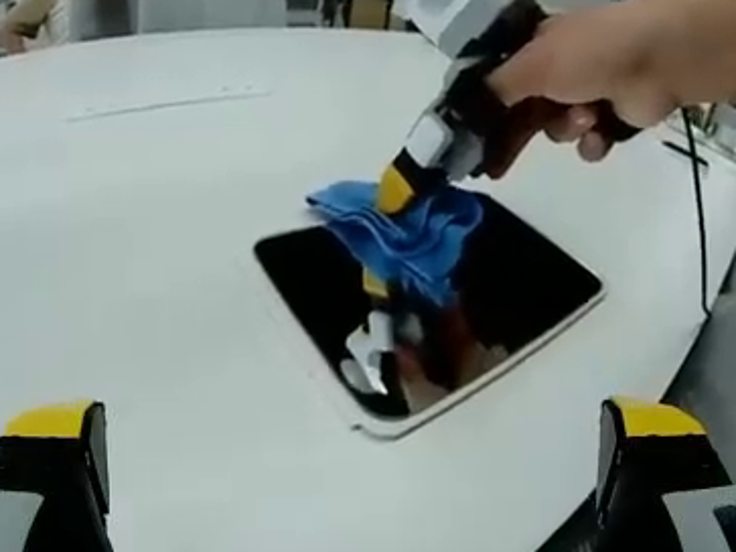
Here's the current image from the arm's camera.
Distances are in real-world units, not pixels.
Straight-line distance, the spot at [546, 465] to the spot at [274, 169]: 347 mm.
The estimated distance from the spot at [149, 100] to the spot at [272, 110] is 189 mm.
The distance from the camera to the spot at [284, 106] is 558 mm.
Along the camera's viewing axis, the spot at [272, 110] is 542 mm out.
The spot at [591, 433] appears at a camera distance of 215 mm.
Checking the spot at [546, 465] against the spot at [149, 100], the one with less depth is the spot at [546, 465].
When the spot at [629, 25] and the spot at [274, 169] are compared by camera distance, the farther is the spot at [274, 169].
